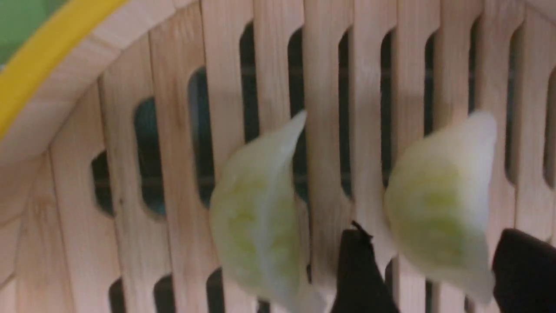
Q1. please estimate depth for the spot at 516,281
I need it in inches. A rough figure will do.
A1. 4in.

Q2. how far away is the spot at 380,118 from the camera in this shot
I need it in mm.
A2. 131mm.

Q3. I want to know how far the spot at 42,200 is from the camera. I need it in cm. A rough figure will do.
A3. 11cm.

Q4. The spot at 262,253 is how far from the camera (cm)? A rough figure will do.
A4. 11cm.

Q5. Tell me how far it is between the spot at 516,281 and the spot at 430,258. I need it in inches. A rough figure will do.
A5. 1in.

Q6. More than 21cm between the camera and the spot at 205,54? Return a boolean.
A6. False

